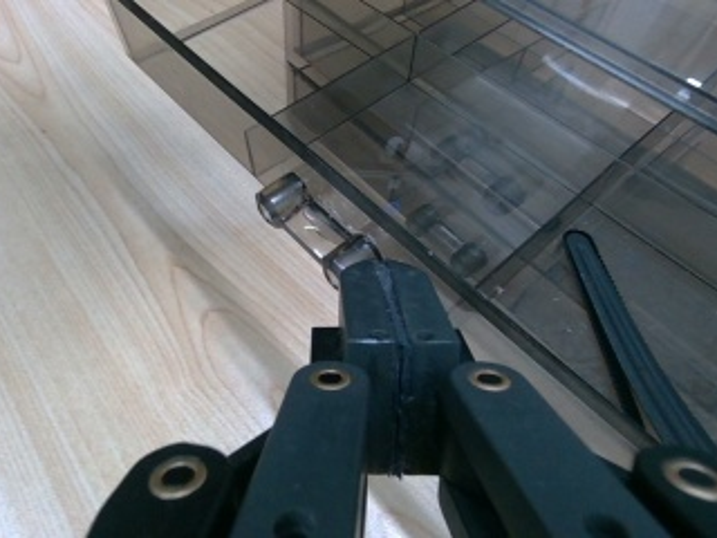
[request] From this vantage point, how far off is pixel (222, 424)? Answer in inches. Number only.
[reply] 6.7
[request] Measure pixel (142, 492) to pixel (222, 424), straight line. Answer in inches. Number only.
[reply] 4.9
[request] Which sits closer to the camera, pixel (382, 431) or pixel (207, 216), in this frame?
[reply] pixel (382, 431)
